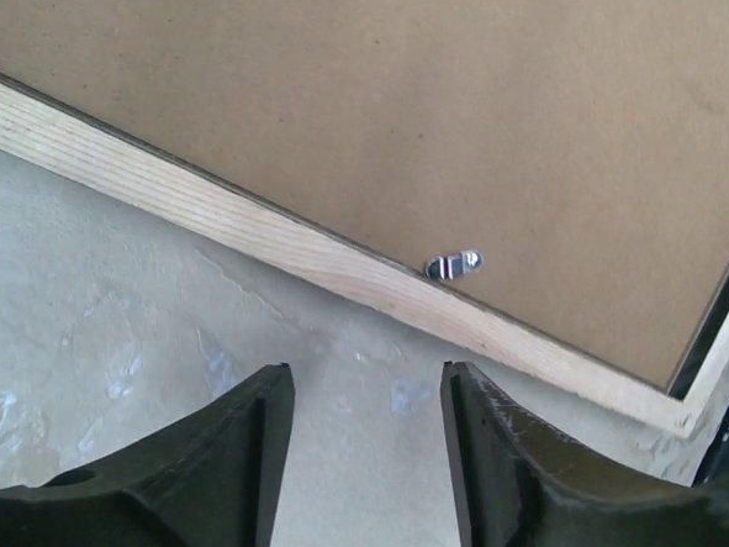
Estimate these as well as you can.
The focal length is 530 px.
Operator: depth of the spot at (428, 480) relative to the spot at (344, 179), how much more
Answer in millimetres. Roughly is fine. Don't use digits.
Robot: Forty-three millimetres.
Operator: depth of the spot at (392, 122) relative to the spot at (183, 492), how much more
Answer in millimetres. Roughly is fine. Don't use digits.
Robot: One hundred millimetres.
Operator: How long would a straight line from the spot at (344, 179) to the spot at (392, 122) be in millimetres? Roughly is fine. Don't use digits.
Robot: Twenty-four millimetres.
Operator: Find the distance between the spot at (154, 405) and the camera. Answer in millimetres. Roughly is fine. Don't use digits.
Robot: One hundred seventy-eight millimetres.
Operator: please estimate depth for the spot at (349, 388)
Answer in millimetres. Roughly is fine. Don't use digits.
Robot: One hundred ninety-seven millimetres.
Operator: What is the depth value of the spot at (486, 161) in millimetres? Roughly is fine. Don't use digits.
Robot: One hundred eighty-five millimetres.
